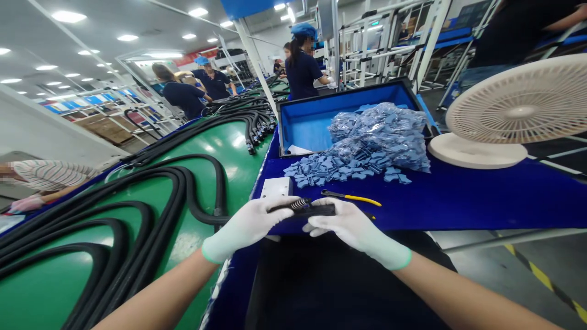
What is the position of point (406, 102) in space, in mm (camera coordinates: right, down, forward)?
(486, -369, 641)

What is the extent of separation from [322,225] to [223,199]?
0.47m

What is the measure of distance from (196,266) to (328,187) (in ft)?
1.21

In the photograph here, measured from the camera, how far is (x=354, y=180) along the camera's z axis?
18.80 inches

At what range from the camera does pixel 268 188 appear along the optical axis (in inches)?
17.99

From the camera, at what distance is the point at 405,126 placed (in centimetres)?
42.7

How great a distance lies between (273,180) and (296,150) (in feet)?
1.22

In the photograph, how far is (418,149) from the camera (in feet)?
1.34

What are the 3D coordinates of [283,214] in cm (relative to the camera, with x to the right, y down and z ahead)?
(-2.7, 12.7, 27.8)

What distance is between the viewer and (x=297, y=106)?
81.2 centimetres

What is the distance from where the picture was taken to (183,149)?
1.76 meters

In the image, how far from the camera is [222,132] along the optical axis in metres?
2.40

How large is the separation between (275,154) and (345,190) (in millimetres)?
461

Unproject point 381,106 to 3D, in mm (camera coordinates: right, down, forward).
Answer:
(263, -242, 451)

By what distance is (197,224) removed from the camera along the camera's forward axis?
1.847 ft

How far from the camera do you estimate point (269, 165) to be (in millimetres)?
630

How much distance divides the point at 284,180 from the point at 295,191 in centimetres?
6.4

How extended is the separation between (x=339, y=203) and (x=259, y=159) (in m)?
0.67
